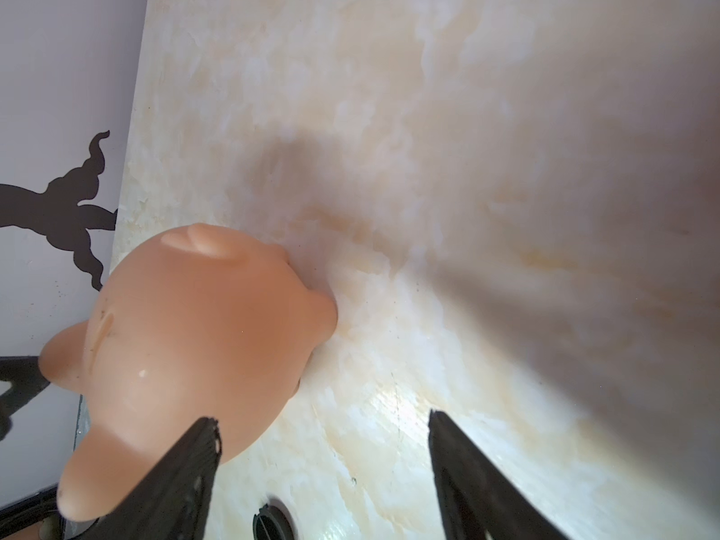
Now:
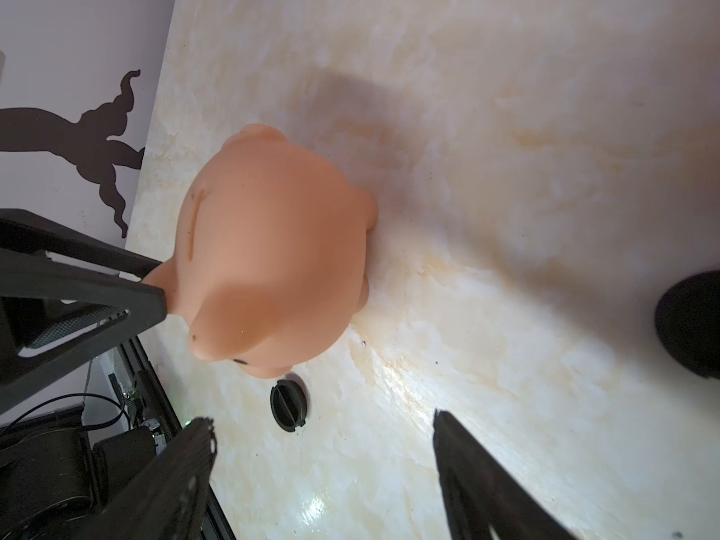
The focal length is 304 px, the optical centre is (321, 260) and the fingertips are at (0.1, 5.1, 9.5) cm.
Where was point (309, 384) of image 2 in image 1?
[295, 517]
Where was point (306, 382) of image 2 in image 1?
[292, 513]
